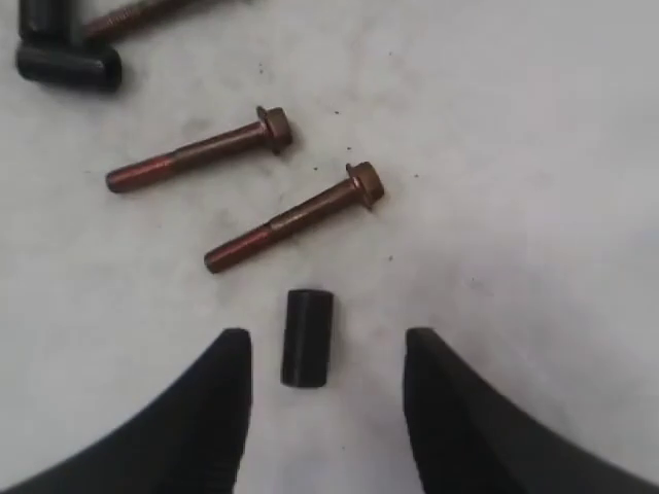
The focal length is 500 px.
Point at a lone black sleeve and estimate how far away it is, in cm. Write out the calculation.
Location: (307, 338)
Endpoints: (303, 387), (312, 289)
Span in the image = √((312 − 303)² + (387 − 289)²) = 98 px
Actual span ≈ 3.6 cm
Depth = focal length × actual span / span in the image = 500 × 3.6 / 98 = 18.4 cm
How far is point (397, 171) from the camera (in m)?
0.208
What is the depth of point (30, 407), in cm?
20.1
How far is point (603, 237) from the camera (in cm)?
20.7
